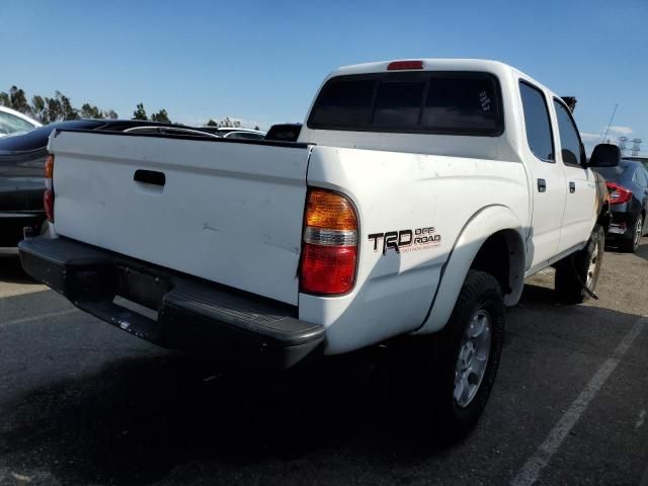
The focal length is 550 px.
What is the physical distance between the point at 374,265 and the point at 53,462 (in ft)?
5.61

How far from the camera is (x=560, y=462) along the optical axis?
2.69m

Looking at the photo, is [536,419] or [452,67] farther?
[452,67]

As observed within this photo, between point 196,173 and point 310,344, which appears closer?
point 310,344

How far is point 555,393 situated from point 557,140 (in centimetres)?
193

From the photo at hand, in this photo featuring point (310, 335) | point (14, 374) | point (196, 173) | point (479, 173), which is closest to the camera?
point (310, 335)

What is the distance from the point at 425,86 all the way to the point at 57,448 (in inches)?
122

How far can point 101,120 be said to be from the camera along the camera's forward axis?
20.7 ft

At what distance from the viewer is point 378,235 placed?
208 centimetres

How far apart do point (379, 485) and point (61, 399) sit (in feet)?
6.02

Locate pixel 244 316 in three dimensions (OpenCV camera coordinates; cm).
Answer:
(-30, 28, 205)

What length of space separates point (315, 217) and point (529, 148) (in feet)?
7.11

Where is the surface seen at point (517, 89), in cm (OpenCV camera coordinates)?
(130, -103, 365)

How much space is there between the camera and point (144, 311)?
2.62 m

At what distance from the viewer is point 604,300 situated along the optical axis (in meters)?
6.05

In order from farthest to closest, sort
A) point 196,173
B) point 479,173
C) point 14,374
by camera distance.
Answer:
point 14,374 > point 479,173 > point 196,173

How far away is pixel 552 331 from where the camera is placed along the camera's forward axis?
189 inches

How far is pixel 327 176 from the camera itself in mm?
1943

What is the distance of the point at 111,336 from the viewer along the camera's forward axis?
4.02 meters

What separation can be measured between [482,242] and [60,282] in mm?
2090

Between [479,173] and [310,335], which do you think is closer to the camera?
[310,335]

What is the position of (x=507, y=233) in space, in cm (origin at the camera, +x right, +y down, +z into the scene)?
(108, -6, 321)

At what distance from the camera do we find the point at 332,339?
204cm
